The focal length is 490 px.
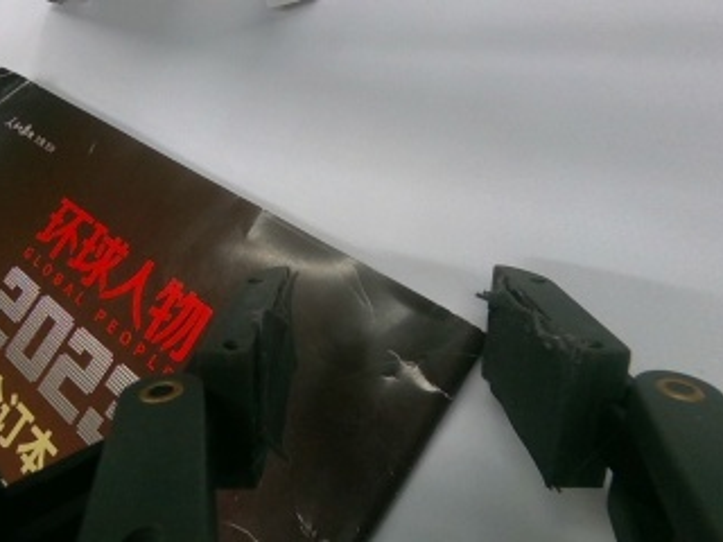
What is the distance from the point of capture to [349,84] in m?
0.144

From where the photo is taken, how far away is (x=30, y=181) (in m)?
0.171

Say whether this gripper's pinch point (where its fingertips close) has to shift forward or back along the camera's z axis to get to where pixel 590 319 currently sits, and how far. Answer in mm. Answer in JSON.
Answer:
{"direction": "back", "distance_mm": 38}

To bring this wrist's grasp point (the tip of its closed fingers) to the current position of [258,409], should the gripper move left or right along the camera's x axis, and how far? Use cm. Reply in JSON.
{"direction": "left", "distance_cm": 2.1}

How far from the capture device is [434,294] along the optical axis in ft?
0.381

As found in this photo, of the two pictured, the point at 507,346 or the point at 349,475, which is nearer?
the point at 507,346

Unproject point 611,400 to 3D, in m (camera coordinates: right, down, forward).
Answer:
(0.035, 0.018, 0.069)

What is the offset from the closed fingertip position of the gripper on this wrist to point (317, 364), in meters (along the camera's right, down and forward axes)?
(-0.016, 0.016, 0.004)

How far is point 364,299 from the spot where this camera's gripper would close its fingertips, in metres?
0.008

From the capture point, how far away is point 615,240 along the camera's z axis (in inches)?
4.24

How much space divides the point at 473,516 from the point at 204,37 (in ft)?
0.557

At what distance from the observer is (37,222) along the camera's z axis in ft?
0.534

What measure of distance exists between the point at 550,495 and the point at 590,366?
0.139ft

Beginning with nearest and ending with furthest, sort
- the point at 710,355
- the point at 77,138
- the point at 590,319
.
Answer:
the point at 590,319, the point at 710,355, the point at 77,138

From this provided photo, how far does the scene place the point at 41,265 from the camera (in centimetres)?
15.5

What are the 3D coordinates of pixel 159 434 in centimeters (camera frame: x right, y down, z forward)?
(-2.5, 2.0, 6.0)

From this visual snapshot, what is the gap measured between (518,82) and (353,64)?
4.9 cm

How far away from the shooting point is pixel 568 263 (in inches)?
4.30

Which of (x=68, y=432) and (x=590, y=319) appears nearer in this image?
(x=590, y=319)

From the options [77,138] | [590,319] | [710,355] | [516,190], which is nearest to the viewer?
[590,319]

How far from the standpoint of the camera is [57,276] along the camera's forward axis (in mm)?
152

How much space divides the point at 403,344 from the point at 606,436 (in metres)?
0.050

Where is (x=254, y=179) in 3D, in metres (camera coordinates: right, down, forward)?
(-0.032, -0.027, 0.144)

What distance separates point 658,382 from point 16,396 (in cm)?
16.2

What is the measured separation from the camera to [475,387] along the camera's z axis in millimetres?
106

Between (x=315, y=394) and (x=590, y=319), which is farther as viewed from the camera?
(x=315, y=394)

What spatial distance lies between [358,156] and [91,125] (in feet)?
0.335
